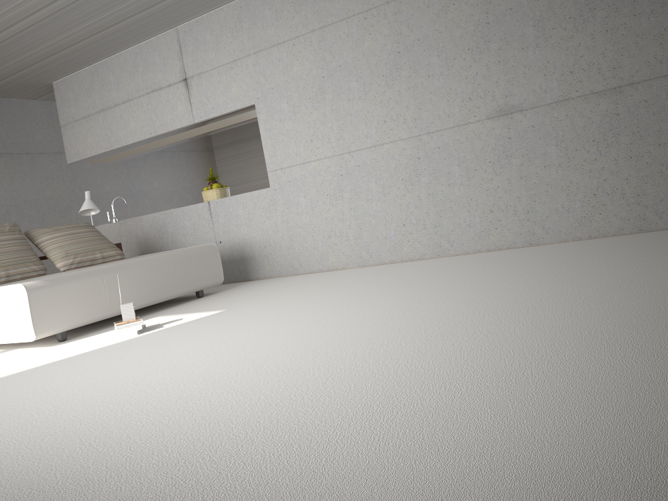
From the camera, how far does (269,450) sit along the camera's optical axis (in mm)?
1708

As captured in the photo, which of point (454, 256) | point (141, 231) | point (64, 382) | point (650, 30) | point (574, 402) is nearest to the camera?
point (574, 402)

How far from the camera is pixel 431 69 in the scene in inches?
211

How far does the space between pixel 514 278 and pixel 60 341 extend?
3502 millimetres

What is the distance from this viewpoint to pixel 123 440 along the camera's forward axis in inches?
80.2

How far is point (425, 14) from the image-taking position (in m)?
5.31

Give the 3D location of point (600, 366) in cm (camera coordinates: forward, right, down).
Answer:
(186, 83, 36)

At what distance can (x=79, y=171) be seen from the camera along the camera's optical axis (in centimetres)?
944

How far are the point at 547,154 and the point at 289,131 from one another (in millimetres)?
2701

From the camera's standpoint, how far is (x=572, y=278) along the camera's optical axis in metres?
3.38

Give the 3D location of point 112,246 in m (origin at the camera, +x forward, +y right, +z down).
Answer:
(6.55, -2.46, -0.05)

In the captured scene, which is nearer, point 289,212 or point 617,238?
point 617,238

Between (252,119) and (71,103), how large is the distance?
2733 mm

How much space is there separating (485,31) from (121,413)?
4.32 metres

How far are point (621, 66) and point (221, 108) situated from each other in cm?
419

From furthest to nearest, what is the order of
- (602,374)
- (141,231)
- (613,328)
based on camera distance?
(141,231) > (613,328) > (602,374)

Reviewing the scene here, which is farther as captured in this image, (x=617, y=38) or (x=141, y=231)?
(x=141, y=231)

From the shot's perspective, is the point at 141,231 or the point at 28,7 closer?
the point at 28,7

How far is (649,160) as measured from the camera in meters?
4.59

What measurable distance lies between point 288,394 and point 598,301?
59.2 inches

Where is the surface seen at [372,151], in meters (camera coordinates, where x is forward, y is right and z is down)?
(5.81, 0.39, -0.99)

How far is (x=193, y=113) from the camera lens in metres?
6.94

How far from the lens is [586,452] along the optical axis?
1.35 meters
